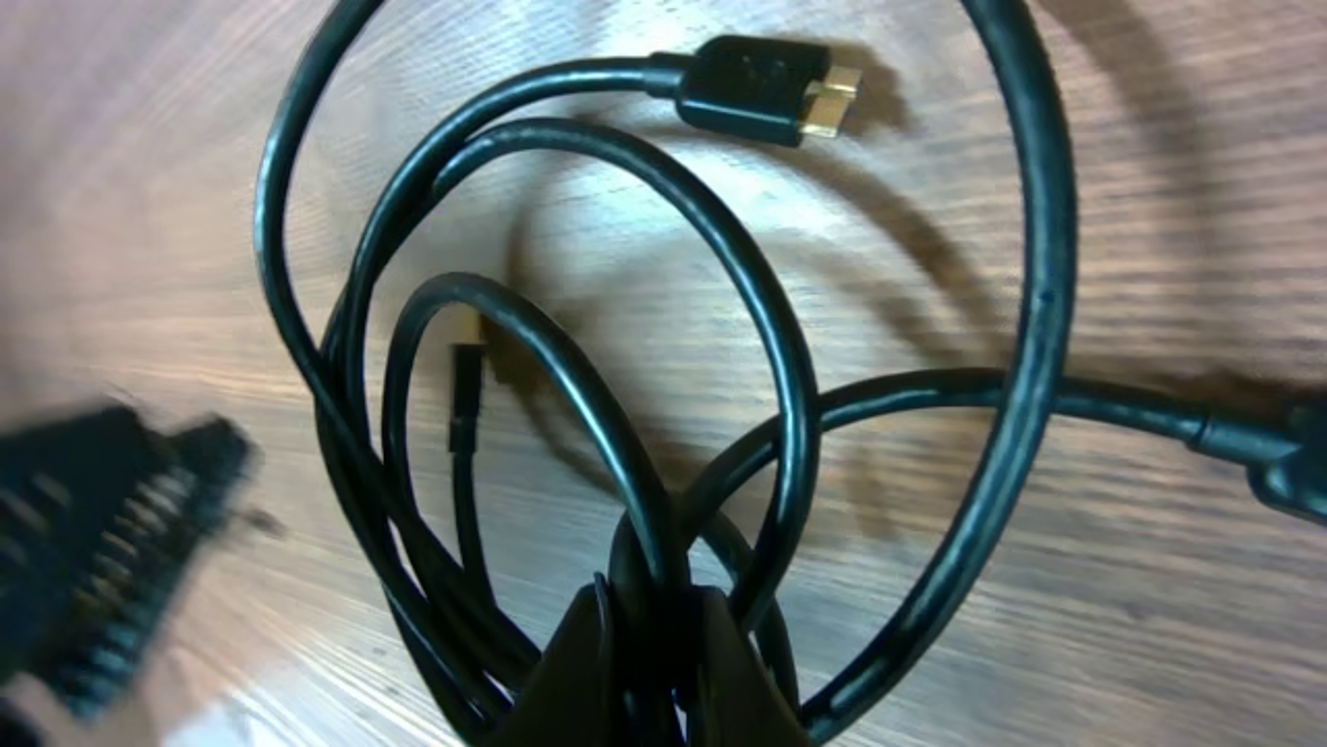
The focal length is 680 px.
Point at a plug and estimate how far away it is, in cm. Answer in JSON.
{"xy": [768, 92], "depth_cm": 9.9}
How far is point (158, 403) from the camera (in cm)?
36.3
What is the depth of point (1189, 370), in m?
0.091
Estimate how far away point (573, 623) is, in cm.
7.9
